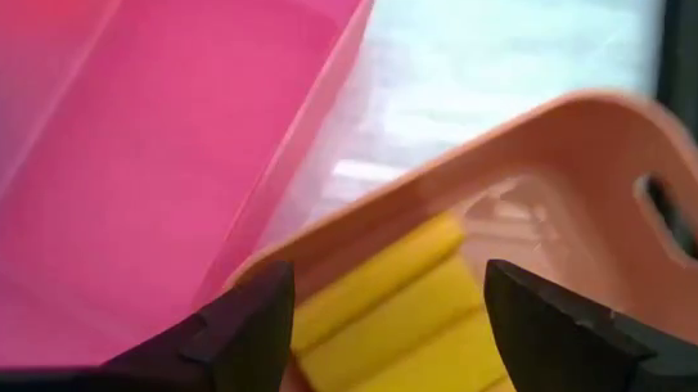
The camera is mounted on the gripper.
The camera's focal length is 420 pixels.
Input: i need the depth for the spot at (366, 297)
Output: Approx. 6.1 inches.
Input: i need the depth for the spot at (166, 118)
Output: Approx. 7.6 inches.
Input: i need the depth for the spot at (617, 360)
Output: Approx. 2.3 inches.
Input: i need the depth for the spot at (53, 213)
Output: Approx. 7.5 inches.
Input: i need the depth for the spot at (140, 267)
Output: Approx. 7.3 inches.
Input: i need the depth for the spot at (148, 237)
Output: Approx. 7.4 inches.
